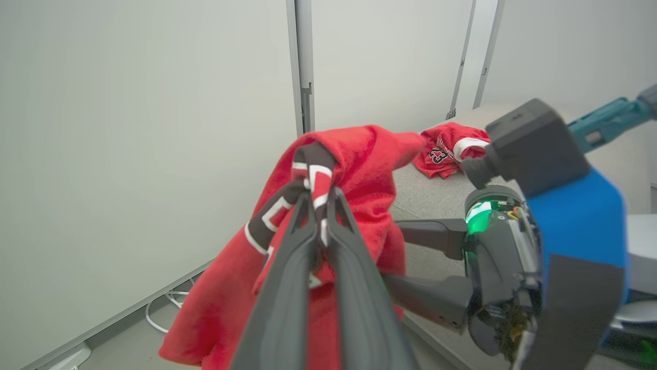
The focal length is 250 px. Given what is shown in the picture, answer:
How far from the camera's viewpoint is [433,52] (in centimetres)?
112.7

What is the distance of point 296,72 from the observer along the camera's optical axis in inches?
27.17

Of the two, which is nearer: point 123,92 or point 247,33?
point 123,92

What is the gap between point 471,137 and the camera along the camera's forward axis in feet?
1.532

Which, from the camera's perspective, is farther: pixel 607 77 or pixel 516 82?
pixel 516 82

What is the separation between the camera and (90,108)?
0.420 m

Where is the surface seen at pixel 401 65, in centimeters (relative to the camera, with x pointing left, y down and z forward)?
(-29.3, -44.2, 99.7)

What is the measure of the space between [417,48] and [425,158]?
722mm

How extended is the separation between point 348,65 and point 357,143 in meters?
0.787

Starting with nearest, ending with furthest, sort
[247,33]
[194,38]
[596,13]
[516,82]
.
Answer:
1. [194,38]
2. [247,33]
3. [596,13]
4. [516,82]

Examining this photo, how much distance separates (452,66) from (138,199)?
146.0cm

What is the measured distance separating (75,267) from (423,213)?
69.1 cm

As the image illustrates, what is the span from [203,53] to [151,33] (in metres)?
0.094

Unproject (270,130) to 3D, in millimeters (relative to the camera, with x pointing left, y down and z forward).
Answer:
(159, -126, 697)

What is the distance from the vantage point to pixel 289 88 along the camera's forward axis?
0.691 m

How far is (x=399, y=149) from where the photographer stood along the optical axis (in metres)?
0.112

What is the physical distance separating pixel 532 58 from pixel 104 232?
1.677 m

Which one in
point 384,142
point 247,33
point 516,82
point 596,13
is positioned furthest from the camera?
point 516,82

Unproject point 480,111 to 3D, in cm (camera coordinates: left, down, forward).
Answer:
(-56.3, -23.8, 91.8)

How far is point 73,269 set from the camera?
18.77 inches

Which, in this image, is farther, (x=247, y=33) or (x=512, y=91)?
(x=512, y=91)

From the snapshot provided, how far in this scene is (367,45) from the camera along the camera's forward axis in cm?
83.4

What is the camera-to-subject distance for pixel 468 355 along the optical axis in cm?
41.6
